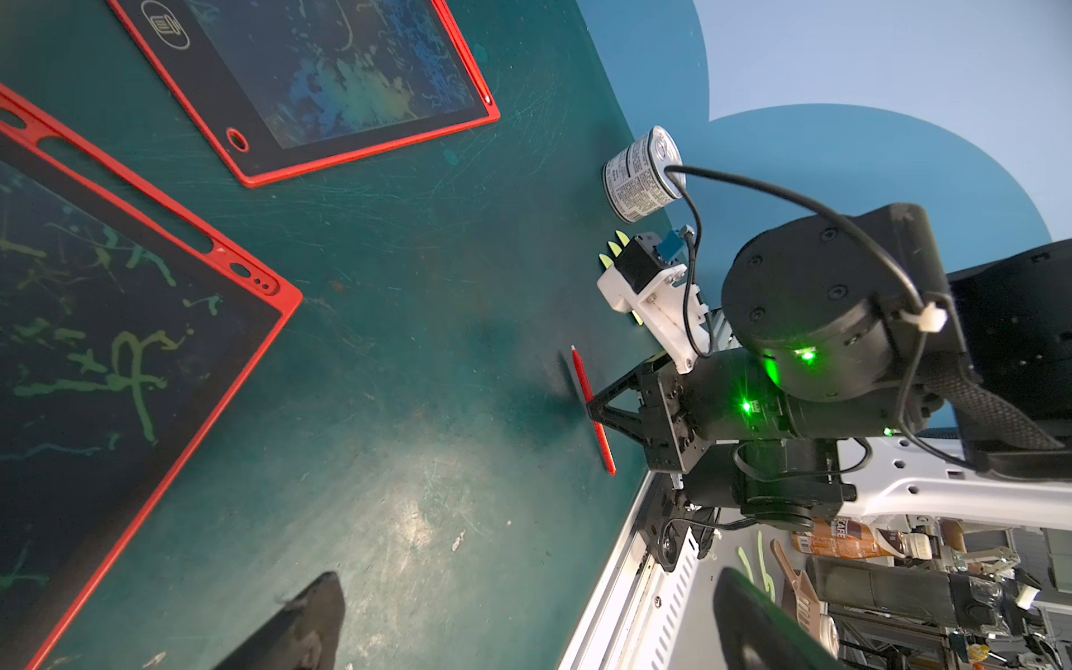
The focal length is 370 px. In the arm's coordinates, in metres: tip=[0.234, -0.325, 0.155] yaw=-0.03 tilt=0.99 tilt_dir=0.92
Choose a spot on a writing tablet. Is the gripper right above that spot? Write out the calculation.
Writing tablet: pixel (116, 359)
Going straight down, the gripper lands at: (351, 524)
Error right in the image ≈ -0.099 m
Error up in the image ≈ 0.065 m
Image right, in the arm's axes = (cos(yaw), sin(yaw)) = (cos(-0.03), sin(-0.03)) = (1.000, -0.030)
Image up, in the arm's axes = (-sin(yaw), cos(yaw)) = (0.030, 1.000)
Move = error right * image right + error up * image up = -0.099 * (1.000, -0.030) + 0.065 * (0.030, 1.000) = (-0.097, 0.068) m
New position = tip + move = (0.234, -0.325) + (-0.097, 0.068) = (0.137, -0.257) m
Length of the move = sqrt((-0.097)^2 + 0.068^2) = 0.118 m
Lined up (within 0.02 m)? 0.118 >= 0.02, so no
